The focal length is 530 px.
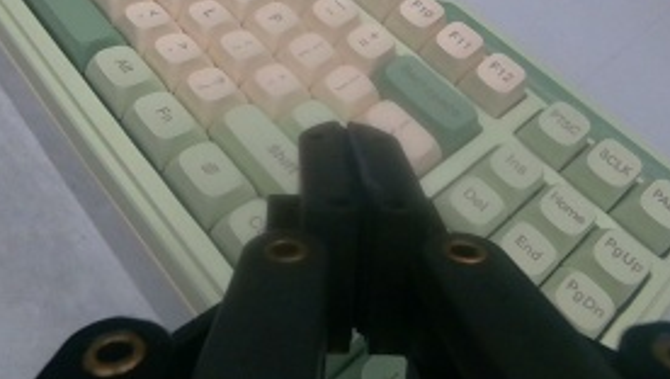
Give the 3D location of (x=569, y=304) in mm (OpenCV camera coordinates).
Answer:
(62, 31, 148)

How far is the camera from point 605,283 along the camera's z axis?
154mm

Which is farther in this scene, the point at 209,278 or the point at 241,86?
the point at 241,86

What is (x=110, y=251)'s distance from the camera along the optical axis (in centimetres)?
15.6

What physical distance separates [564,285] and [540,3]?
0.195 meters

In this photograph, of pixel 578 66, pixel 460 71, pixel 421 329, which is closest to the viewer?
pixel 421 329

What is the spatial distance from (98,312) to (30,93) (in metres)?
0.087

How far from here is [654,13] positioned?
0.310 m

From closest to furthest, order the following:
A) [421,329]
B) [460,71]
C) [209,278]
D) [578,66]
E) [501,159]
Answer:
[421,329], [209,278], [501,159], [460,71], [578,66]

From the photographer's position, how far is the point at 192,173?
0.472ft

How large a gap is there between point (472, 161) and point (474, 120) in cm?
1.3

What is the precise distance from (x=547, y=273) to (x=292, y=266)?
0.108 meters

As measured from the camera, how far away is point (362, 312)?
8.1 cm

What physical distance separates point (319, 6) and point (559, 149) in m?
0.095

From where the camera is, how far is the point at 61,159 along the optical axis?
0.168m

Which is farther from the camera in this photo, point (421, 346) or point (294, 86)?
point (294, 86)

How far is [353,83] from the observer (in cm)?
17.4

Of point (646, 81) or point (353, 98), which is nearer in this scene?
point (353, 98)

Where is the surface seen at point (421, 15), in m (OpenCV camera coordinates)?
(0.031, -0.064, 0.193)

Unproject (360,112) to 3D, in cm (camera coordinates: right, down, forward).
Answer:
(0.8, -2.5, 17.2)

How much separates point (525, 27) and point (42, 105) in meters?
0.228

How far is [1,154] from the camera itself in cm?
16.4

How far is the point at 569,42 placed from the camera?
27.4 cm
